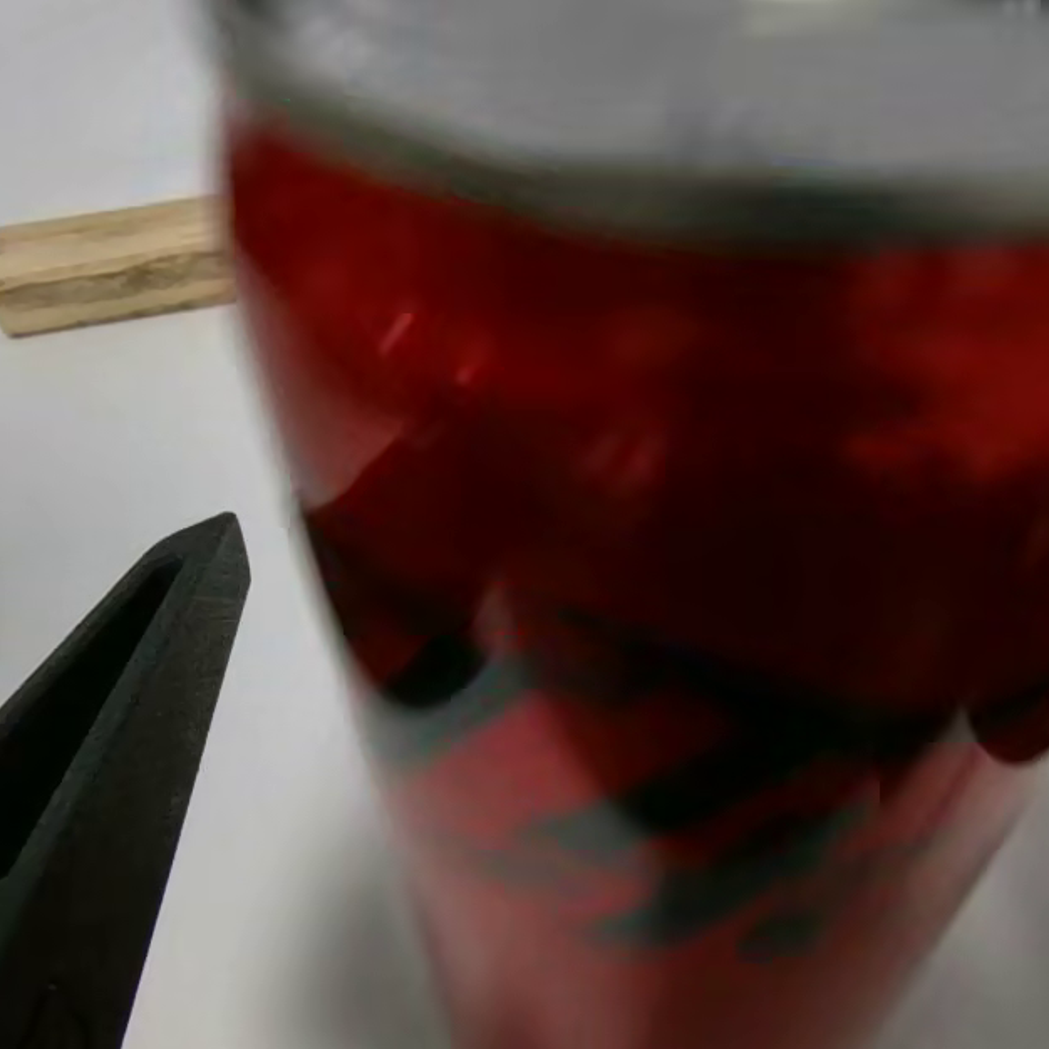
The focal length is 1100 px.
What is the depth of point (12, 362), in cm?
30.1
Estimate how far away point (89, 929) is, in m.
0.087
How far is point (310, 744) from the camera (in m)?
0.226
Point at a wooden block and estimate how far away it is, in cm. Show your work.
Position in the image: (114, 265)
Edge pixels: (98, 213), (114, 321)
Size in pixels = sqrt((114 - 98)^2 + (321 - 213)^2) = 109 px
Physical size: about 3.1 cm
Depth = focal length * physical size / size in pixels = 1100 * 3.1 / 109 = 31.3 cm
